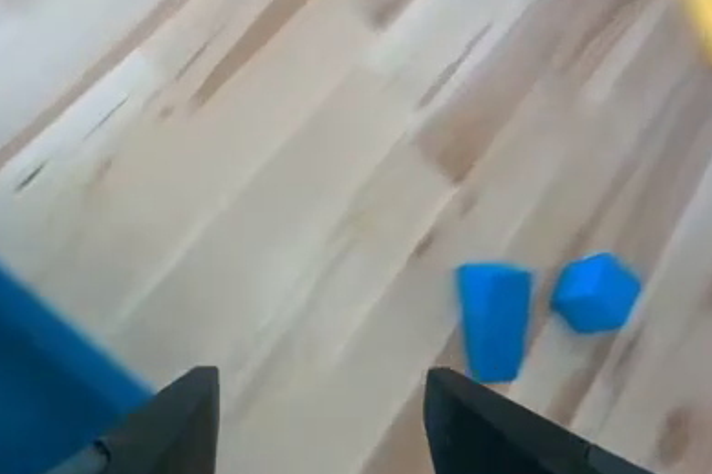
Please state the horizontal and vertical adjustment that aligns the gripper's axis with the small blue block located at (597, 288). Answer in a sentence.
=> The alignment correction needed for the small blue block located at (597, 288) in the gripper's frame is 16.1 cm to the right and 5.0 cm down.
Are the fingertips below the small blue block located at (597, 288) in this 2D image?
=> Yes.
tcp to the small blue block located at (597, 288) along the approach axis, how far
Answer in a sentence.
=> The gripper's remaining advance to be level with the small blue block located at (597, 288) is 20.4 cm.
